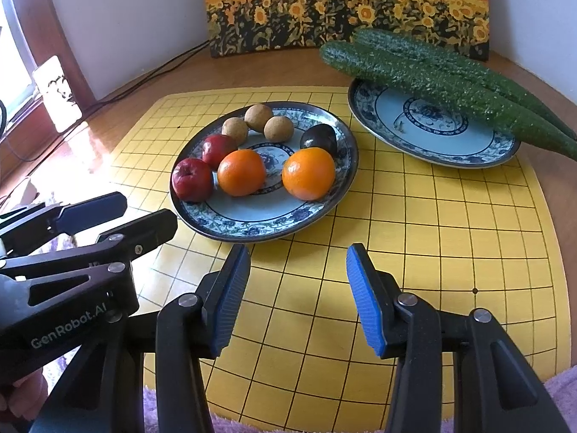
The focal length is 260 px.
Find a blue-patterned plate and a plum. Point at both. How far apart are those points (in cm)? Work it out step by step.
Blue-patterned plate: pixel (337, 191), depth: about 16.8 cm
Plum: pixel (318, 140), depth: about 18.4 cm
Difference in the image plane: about 3.7 cm
Depth difference = 18.4 - 16.8 = 1.6 cm
Total distance = sqrt(difference in the image plane^2 + depth difference^2) = sqrt(3.7^2 + 1.6^2) = 4.0 cm
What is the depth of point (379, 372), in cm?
10.3
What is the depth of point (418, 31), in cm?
33.1
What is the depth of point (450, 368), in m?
0.095
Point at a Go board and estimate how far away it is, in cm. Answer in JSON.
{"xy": [448, 237], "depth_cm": 14.7}
